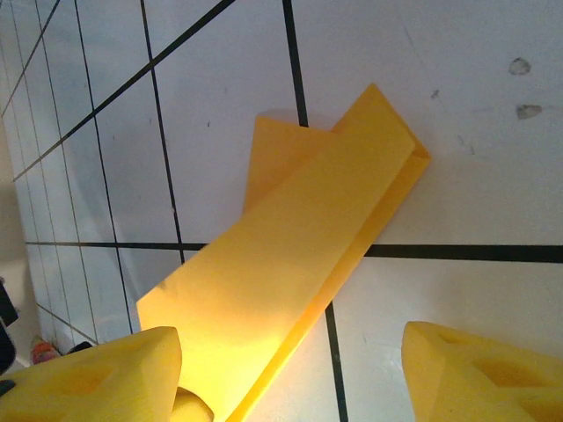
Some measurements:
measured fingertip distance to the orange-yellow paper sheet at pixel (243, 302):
3.7 centimeters
